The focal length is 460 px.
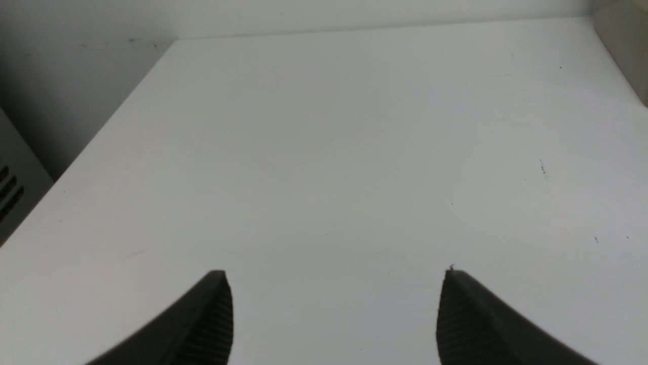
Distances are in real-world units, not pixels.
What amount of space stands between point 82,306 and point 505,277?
0.880ft

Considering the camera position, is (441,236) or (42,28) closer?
(441,236)

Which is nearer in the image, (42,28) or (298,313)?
(298,313)

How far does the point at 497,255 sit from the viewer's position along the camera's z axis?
0.964 ft

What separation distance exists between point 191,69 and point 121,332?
0.336m

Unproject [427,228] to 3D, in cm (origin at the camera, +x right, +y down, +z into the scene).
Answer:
(7.0, 2.8, 31.5)

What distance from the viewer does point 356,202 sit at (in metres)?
0.342

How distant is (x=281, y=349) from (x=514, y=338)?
0.200 meters

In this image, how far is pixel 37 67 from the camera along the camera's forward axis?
0.637 meters

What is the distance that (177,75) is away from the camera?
0.518m

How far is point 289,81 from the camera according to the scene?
1.585ft

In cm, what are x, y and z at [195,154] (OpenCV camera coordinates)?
(-11.5, -3.0, 40.6)

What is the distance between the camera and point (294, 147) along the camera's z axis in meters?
0.398

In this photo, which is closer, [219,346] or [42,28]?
[219,346]

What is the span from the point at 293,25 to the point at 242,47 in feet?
0.222

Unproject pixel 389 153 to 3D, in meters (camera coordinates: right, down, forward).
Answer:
(0.053, -0.029, 0.380)

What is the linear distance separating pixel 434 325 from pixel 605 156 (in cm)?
20.2

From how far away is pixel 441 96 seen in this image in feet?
1.418

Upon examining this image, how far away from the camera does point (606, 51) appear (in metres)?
0.456

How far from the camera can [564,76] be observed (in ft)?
1.419

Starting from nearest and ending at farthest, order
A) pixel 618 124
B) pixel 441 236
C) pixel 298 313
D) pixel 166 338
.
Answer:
pixel 166 338
pixel 298 313
pixel 441 236
pixel 618 124

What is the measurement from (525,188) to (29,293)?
353 mm

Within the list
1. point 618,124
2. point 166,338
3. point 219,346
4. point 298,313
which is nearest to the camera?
point 166,338
